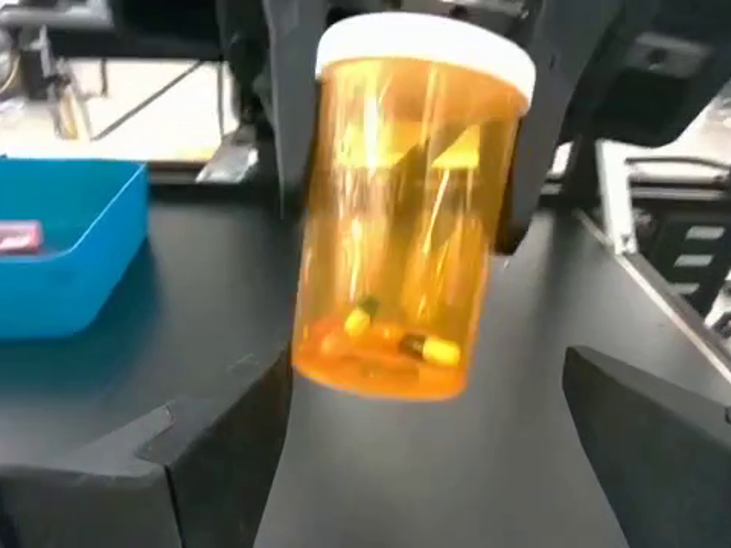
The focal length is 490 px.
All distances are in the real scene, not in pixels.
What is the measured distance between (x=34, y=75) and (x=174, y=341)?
72.7cm

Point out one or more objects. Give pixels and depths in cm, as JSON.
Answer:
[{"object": "cap", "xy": [425, 44], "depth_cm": 8.2}, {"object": "blue bin", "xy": [78, 291], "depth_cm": 33.6}]

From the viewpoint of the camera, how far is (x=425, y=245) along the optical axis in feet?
0.289

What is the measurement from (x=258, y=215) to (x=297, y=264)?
10.6 cm

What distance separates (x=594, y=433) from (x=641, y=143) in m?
0.117

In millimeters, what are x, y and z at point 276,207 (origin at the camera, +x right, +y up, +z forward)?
(-96, 72, 540)

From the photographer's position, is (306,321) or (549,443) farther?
(549,443)

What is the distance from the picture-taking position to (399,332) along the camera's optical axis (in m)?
0.089

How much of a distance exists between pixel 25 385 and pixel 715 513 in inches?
14.07

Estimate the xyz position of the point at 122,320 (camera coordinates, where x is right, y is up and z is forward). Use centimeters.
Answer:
(-17.8, -3.4, 36.8)

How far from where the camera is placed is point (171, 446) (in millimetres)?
62

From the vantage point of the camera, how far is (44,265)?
1.037 feet

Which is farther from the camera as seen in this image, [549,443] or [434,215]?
[549,443]

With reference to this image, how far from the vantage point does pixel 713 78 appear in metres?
0.143

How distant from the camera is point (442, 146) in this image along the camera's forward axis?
8.6cm

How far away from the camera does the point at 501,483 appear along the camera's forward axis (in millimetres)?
260

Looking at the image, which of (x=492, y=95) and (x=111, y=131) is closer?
(x=492, y=95)

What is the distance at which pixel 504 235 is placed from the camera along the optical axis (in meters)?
0.097
